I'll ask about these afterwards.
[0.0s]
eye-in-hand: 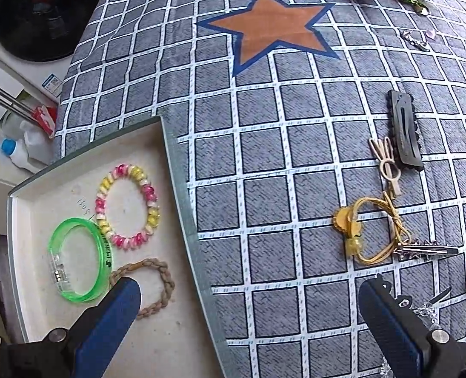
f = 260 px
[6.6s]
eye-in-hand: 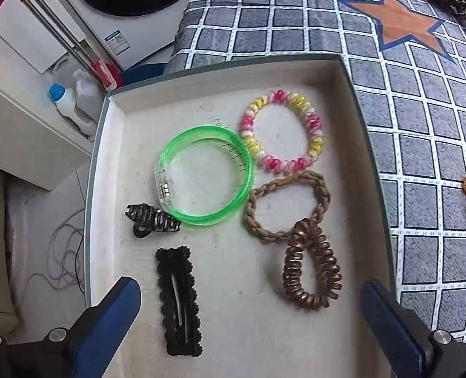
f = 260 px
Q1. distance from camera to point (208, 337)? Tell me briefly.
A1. Point (208, 337) has a depth from the camera of 17.0 centimetres.

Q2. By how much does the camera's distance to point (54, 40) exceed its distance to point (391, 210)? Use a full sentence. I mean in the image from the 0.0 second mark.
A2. Behind point (391, 210), at a greater camera distance, sits point (54, 40), by 50.1 centimetres.

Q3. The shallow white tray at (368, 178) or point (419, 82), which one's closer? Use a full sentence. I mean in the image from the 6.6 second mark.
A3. The nearer to the camera, of point (419, 82) and the shallow white tray at (368, 178), is the shallow white tray at (368, 178).

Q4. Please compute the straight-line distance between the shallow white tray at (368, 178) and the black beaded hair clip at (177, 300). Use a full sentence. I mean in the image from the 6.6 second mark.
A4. The actual distance between the shallow white tray at (368, 178) and the black beaded hair clip at (177, 300) is close to 16.2 centimetres.

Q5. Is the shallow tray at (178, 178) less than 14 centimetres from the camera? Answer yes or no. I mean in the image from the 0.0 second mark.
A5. no

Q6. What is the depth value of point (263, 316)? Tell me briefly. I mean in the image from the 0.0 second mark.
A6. Point (263, 316) has a depth from the camera of 18.2 centimetres.

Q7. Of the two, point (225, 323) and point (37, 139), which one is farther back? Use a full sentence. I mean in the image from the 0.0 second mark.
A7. Seen from the camera, of point (225, 323) and point (37, 139) the further one is point (37, 139).

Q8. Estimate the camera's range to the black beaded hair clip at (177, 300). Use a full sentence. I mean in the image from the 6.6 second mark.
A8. Looking through the camera, the black beaded hair clip at (177, 300) is about 17.8 centimetres away.

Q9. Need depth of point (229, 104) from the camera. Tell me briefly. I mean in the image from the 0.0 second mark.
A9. Measured from the camera, point (229, 104) is 23.1 centimetres away.

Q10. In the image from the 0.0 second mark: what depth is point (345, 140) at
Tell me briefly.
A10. The depth at point (345, 140) is 20.6 centimetres.

